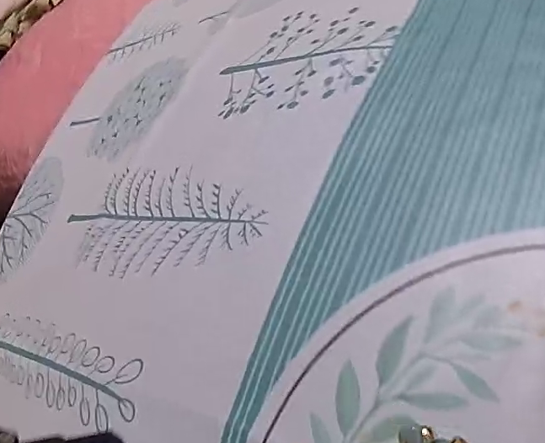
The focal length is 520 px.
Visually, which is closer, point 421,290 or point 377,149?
point 421,290

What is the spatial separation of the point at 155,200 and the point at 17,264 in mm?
139

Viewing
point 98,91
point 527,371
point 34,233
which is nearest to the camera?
point 527,371

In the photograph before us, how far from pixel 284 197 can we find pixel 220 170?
4.7 cm

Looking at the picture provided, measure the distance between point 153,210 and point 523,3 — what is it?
0.205 metres

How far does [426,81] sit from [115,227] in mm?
171

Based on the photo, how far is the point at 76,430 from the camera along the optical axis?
21.7 cm

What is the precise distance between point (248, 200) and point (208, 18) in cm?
20.1

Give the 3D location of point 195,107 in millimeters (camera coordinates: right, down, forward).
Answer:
(-47, -67, 294)

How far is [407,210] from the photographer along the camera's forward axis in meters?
0.180

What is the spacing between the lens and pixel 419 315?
0.511ft

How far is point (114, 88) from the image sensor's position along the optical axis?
0.379m

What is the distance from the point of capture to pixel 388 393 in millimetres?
147

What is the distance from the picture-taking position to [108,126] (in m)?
0.348

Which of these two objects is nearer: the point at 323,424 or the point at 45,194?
the point at 323,424

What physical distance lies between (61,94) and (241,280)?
78.5 cm

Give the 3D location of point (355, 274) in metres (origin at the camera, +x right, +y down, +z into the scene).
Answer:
(0.029, 0.019, 0.177)

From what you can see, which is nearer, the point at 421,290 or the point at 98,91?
the point at 421,290

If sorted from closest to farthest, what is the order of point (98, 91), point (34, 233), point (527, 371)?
point (527, 371) → point (34, 233) → point (98, 91)

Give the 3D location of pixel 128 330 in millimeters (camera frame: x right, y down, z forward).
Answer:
(-67, 45, 226)

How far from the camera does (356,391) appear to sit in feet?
0.503

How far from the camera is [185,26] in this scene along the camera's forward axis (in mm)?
374

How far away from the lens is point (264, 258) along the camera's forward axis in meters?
0.202
